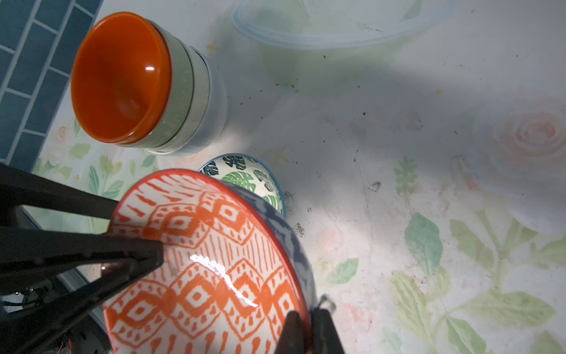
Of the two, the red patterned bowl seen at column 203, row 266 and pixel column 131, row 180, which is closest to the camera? The red patterned bowl seen at column 203, row 266 is the nearer one.
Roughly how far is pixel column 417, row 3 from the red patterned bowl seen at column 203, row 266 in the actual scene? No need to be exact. Close to 31 centimetres.
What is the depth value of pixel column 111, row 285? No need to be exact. About 13 centimetres from the camera.
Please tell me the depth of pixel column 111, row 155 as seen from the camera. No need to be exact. It's 42 centimetres away.
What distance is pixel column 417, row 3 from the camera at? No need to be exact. Somewhere near 26 centimetres.
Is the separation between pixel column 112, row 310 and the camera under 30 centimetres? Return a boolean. true
